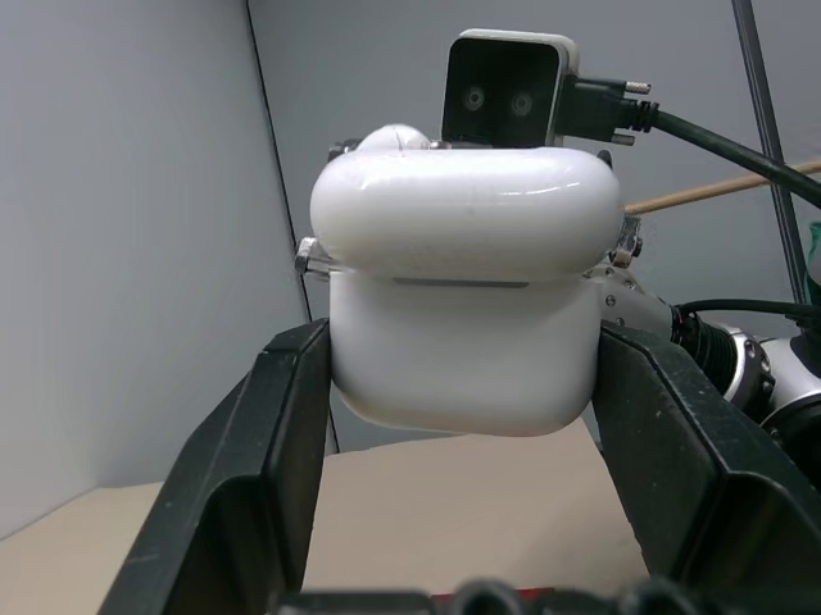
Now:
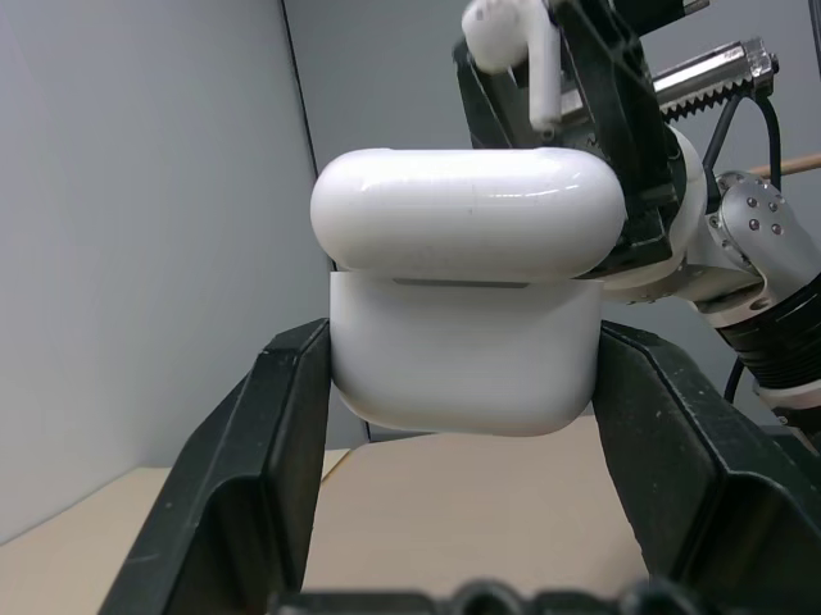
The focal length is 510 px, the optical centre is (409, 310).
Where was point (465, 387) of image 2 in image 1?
moved
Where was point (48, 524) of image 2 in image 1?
[0, 547]
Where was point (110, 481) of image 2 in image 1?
[69, 501]
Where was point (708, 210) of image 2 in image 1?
hidden
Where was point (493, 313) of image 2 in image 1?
moved
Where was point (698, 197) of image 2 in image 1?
hidden
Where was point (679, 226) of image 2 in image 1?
hidden
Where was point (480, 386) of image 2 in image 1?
moved
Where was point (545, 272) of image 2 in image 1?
on the gripper
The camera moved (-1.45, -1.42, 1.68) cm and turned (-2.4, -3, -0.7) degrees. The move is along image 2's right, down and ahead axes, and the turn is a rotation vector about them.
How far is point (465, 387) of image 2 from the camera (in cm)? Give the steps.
Same point in image 1: it moved, so can't triangulate
Depth by eye ≈ 9.1 cm
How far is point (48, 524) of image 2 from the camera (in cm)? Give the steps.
Same point in image 1: (0, 547)
Lens distortion: small
Corrected for the turn = (0, 547) rotated by (2.4, 3, 0.7) degrees = (46, 508)
Shift in y = 508 - 524 = -16 px
Pixels from centre = 508 - 310 = 198 px
Depth = (focal length · move down - pixels from centre · move ahead) / shift = (510 · (-1.42) - 198 · 1.68) / (-16) = (-724.2 - 332.64) / (-16) = -1056.84 / (-16) = 66.1 cm
